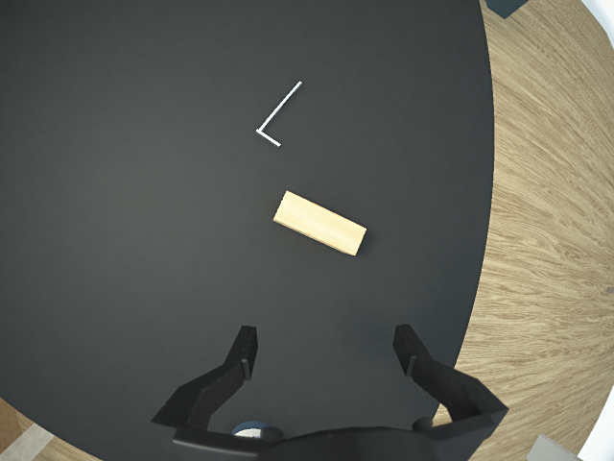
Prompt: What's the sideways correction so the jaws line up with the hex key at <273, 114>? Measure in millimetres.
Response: Just about 41 millimetres to the left.

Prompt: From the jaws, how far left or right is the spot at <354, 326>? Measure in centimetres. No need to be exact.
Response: It's 4 centimetres to the right.

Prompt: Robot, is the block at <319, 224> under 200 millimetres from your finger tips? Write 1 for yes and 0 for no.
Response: 1

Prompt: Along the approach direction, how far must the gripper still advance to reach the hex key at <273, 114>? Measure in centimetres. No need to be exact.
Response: Roughly 17 centimetres ahead of the tips.

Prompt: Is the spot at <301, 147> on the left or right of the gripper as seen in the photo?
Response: Left, as far as I can tell.

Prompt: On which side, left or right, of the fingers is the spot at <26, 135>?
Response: That's left.

